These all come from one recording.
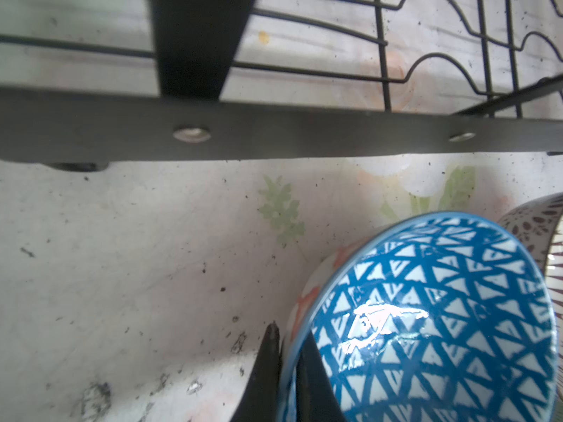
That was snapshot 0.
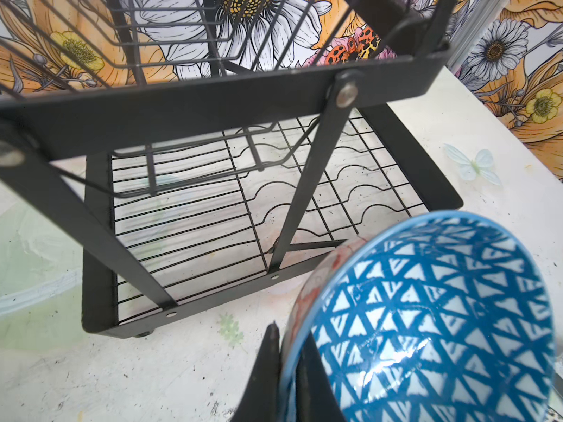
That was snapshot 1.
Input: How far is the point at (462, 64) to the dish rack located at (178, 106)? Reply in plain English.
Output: The real-world distance between the point at (462, 64) and the dish rack located at (178, 106) is approximately 837 mm.
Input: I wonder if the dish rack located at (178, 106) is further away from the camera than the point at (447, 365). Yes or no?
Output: no
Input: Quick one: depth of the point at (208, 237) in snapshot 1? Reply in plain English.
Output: The point at (208, 237) in snapshot 1 has a depth from the camera of 301 mm.
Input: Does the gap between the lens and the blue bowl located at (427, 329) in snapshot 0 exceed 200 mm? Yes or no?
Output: no
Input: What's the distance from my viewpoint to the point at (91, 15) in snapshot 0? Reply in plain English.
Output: In camera coordinates, the point at (91, 15) in snapshot 0 has a depth of 87 mm.
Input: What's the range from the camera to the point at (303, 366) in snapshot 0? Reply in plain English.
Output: Along the camera's viewing axis, the point at (303, 366) in snapshot 0 is 74 mm out.
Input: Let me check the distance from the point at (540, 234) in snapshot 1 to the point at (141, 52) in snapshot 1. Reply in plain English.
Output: Measured in 3D, the distance from the point at (540, 234) in snapshot 1 to the point at (141, 52) in snapshot 1 is 726 mm.
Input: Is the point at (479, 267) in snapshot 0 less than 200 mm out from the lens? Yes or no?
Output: yes
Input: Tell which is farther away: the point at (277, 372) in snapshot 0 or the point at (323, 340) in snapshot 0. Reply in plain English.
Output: In terms of distance to the camera, between the point at (277, 372) in snapshot 0 and the point at (323, 340) in snapshot 0 the larger belongs to the point at (323, 340) in snapshot 0.
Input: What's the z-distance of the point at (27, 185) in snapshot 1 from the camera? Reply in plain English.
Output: From where the picture was taken, the point at (27, 185) in snapshot 1 is about 66 mm away.
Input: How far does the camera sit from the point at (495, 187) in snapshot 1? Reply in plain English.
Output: Judging by eye, the point at (495, 187) in snapshot 1 is 413 mm from the camera.
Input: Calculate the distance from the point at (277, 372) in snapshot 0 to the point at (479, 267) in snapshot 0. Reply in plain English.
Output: Taking depth into account, the point at (277, 372) in snapshot 0 and the point at (479, 267) in snapshot 0 are 97 mm apart.
